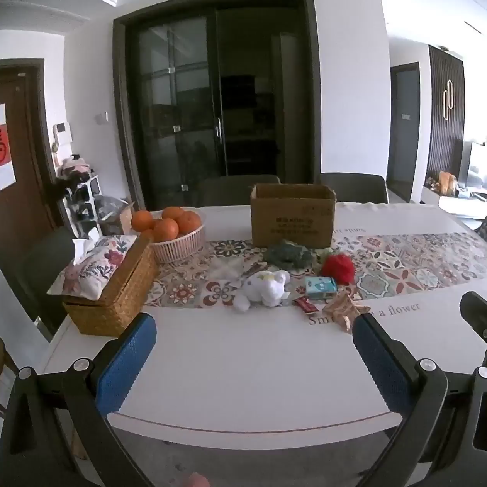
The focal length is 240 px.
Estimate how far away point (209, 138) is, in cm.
171.1
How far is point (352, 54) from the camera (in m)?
1.222
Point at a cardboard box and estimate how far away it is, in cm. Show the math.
Position in the image: (294, 212)
Edges: (251, 214), (333, 216)
Span in the image = sqrt((333 - 251)^2 + (216 - 214)^2) = 82 px
Physical span ≈ 23.0 cm
Distance from the camera = focal length * physical span / span in the image = 240 * 23.0 / 82 = 67.3 cm
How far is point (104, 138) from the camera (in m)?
1.556
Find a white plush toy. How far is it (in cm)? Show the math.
Position in the image: (264, 287)
Edges: (235, 294), (284, 285)
Span in the image = sqrt((284 - 235)^2 + (294 - 285)^2) = 50 px
Physical span ≈ 10.6 cm
Distance from the camera = focal length * physical span / span in the image = 240 * 10.6 / 50 = 50.9 cm
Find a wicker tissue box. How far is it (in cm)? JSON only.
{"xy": [107, 315], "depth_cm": 39.3}
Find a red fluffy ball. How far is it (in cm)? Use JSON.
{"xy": [339, 266], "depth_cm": 52.6}
